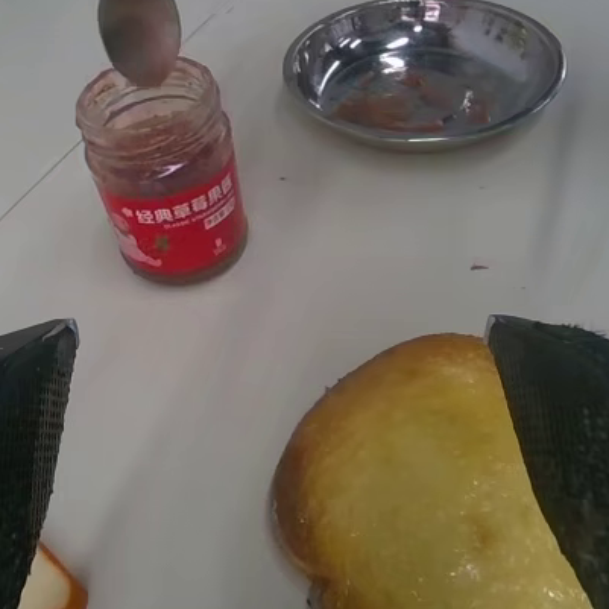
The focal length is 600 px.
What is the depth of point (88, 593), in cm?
18.0
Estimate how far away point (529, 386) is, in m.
0.090
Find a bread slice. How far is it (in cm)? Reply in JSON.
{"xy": [413, 527], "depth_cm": 16.2}
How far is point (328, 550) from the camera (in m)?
0.161
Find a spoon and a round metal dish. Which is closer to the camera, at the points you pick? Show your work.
Spoon: at (137, 6), depth ~ 19.3 cm
Round metal dish: at (424, 72), depth ~ 33.2 cm
Compare the depths: 19.3 < 33.2
Answer: spoon
